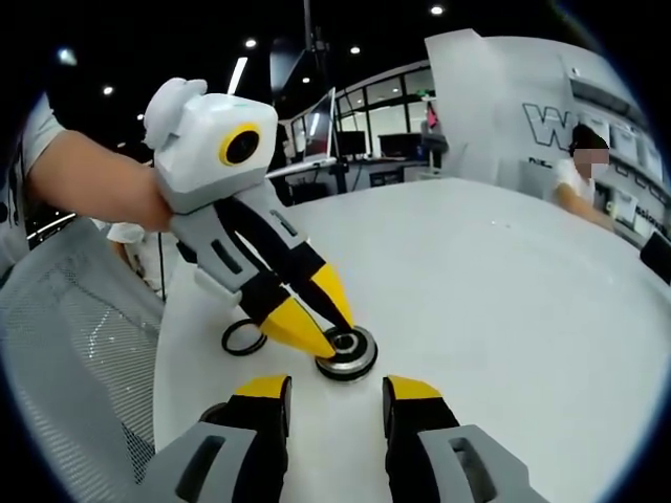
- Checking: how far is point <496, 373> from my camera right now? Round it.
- Approx. 11 cm.
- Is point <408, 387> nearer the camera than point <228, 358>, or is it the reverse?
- Point <408, 387>.
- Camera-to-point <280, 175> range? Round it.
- Approx. 57 cm.
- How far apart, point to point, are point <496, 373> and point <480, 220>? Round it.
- Approx. 33 cm.
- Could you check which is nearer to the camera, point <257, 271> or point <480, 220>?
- Point <257, 271>.
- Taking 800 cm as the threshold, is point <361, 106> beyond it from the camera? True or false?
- False.
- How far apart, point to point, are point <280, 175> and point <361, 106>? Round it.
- Approx. 369 cm.
